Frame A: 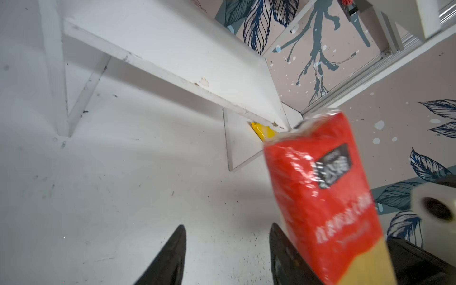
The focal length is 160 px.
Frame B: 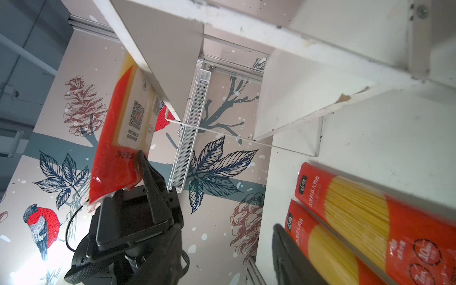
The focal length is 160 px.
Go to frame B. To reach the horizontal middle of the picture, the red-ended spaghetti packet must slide left.
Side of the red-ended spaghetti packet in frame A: right.
